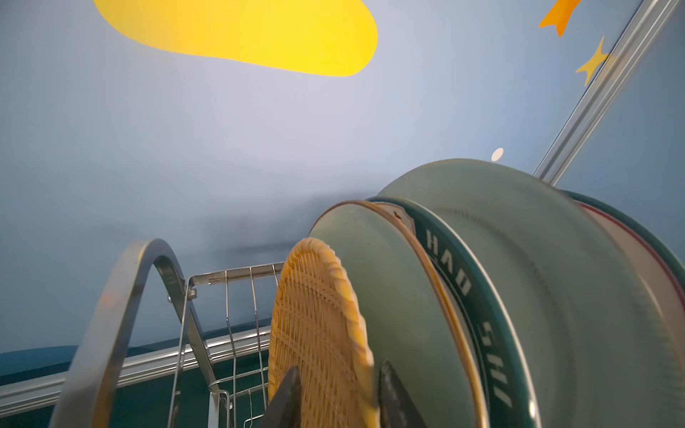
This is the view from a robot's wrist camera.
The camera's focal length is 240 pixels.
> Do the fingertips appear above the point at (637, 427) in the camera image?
yes
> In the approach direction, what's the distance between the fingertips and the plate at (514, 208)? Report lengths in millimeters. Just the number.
54
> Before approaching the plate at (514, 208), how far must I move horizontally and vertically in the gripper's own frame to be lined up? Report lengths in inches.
3.6 to the right, 1.7 up
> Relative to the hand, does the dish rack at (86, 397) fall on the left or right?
left
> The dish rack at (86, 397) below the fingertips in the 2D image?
yes
